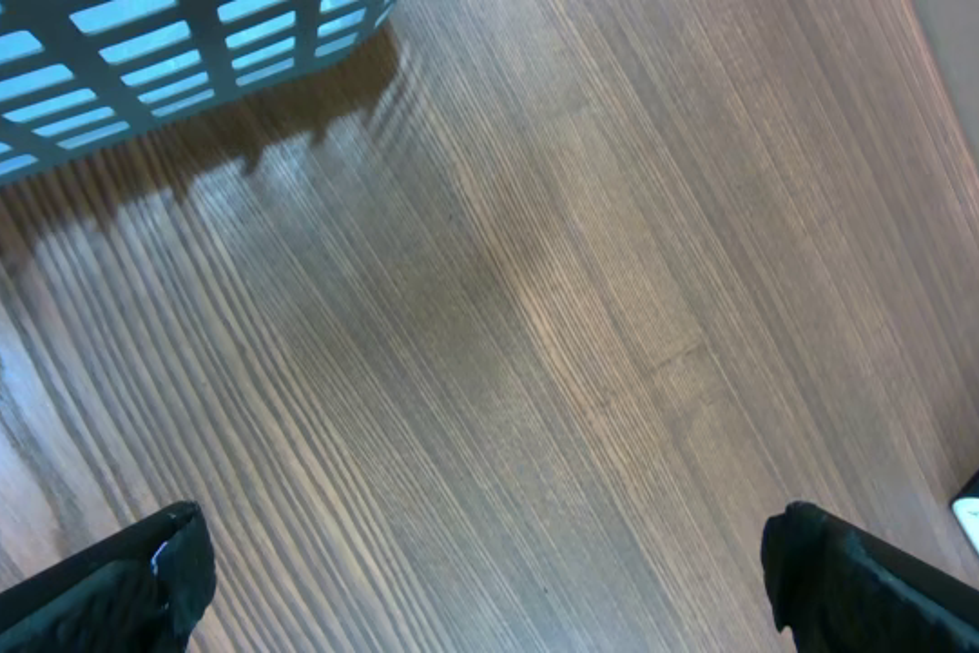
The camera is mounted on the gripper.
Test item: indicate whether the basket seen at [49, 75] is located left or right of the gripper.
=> Looks like left.
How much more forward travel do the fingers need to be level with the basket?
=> Close to 4.7 inches.
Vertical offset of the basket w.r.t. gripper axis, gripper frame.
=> Just 2.5 inches up.
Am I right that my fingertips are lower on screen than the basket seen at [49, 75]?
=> Yes.
